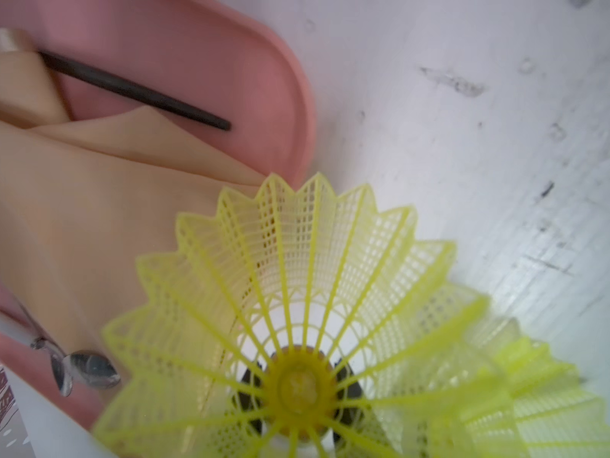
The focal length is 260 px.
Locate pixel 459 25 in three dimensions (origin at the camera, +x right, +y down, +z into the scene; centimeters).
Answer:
(4.9, -6.0, 8.3)

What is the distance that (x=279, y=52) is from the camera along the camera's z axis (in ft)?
0.309

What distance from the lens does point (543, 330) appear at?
0.354ft

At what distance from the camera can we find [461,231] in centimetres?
10.4

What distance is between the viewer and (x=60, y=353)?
22.4cm

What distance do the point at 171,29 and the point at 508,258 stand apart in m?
0.151

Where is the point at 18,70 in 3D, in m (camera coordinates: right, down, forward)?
(-0.130, -0.067, 0.110)

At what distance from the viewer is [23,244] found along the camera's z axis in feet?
0.577

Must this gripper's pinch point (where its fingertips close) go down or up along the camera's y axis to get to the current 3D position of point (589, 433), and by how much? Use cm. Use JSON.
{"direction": "down", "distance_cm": 3.0}

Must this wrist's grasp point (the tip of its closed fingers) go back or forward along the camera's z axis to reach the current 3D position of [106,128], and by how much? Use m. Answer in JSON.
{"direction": "forward", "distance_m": 0.020}

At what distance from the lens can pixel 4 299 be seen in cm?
23.5

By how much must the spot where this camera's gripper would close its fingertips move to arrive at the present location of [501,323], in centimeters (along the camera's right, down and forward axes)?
(8.6, -1.3, 1.6)

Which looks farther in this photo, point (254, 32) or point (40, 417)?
point (40, 417)

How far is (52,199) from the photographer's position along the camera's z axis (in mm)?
149

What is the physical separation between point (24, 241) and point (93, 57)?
15.5 centimetres

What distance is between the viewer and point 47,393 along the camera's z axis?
261 millimetres

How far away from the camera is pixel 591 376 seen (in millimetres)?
108

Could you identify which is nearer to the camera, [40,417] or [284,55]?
[284,55]

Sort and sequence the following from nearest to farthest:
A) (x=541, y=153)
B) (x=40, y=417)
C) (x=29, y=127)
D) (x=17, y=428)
1. (x=541, y=153)
2. (x=29, y=127)
3. (x=40, y=417)
4. (x=17, y=428)

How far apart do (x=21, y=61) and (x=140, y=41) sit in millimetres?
64

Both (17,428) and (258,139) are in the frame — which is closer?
(258,139)

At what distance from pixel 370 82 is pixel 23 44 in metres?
0.147

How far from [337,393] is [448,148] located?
0.088m

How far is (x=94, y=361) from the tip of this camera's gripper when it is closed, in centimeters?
20.8

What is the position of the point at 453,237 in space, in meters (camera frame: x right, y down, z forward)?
(0.059, 0.003, 0.105)

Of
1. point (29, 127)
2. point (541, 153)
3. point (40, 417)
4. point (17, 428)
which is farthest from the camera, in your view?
point (17, 428)

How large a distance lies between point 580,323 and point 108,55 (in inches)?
8.25
